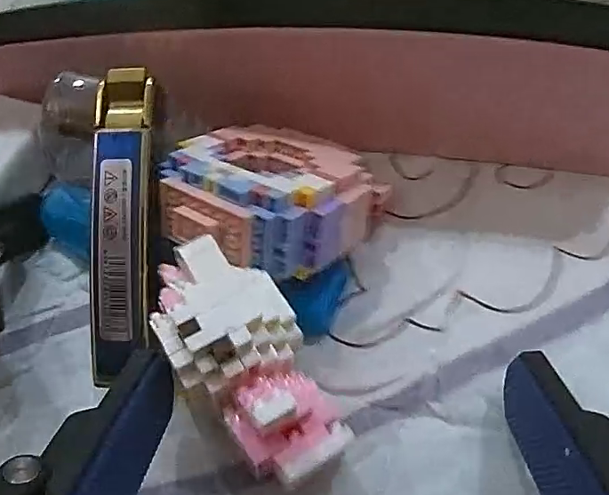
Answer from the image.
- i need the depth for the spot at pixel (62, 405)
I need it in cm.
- 13.8cm.
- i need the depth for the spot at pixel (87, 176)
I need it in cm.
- 17.5cm.
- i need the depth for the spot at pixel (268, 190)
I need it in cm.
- 12.2cm.
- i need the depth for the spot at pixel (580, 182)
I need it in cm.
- 14.8cm.
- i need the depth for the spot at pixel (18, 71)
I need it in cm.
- 17.6cm.
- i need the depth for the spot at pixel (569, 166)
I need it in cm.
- 14.9cm.
